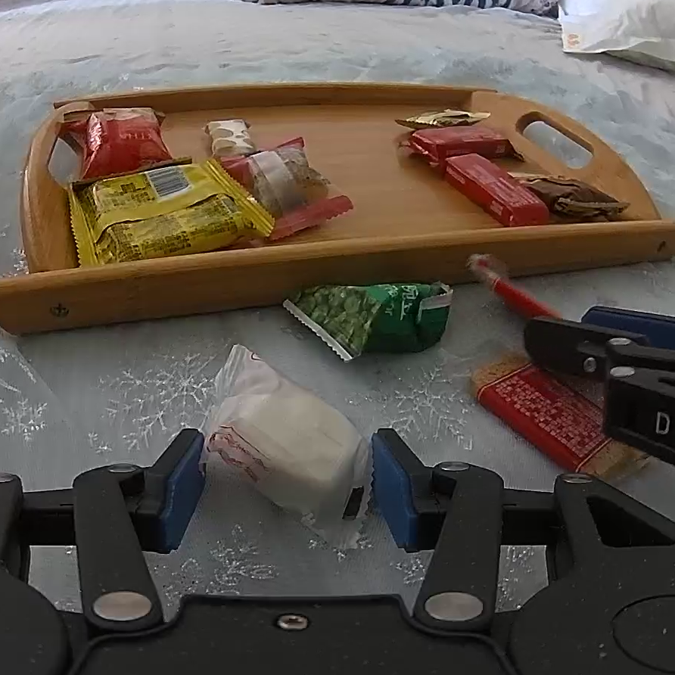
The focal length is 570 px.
(1) Suppose the red cracker packet seen at (515, 390) gets flicked horizontally so it leaves the picture as soon as possible. Does it go right or left?
1) right 2) left
Solution: 1) right
(2) Which side of the red cracker packet seen at (515, 390) needs a block so the green wasabi pea packet seen at (385, 315) can't slide sideways into it, right or left, from the camera's view?
1) left 2) right
Solution: 1) left
